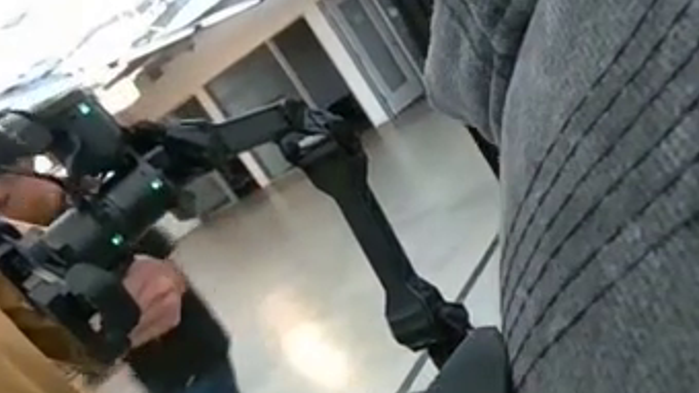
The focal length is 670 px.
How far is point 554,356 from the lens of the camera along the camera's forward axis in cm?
7.7

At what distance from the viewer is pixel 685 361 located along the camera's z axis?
0.06 meters

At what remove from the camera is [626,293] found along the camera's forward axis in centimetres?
6.8

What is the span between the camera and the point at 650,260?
66 mm

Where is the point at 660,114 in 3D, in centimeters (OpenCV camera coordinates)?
(3.4, -0.9, 6.8)

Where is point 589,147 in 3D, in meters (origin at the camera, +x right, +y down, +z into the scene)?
(0.030, -0.006, 0.079)

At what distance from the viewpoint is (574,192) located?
0.261ft

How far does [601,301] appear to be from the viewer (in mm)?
72

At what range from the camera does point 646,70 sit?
7.2cm

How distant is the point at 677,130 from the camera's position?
66mm

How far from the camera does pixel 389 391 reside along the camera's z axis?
2.85m
